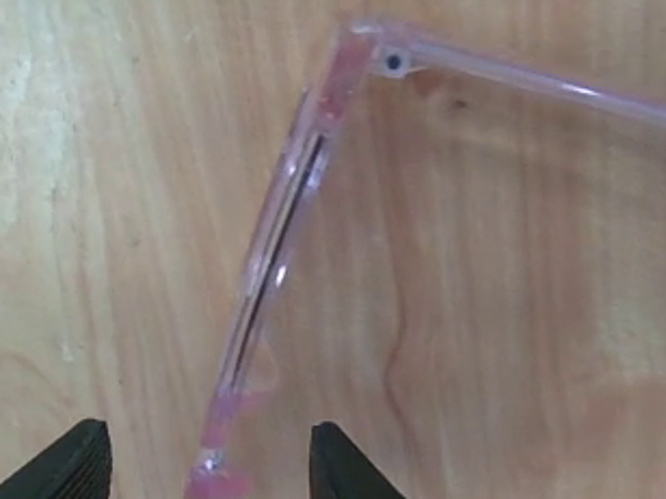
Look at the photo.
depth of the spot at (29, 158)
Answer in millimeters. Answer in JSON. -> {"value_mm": 163}
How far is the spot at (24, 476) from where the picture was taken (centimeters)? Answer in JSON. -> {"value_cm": 11.2}
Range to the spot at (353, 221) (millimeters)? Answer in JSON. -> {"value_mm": 171}
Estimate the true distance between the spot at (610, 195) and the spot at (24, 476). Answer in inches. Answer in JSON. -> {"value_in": 4.4}
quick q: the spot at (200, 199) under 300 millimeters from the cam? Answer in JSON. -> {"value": true}
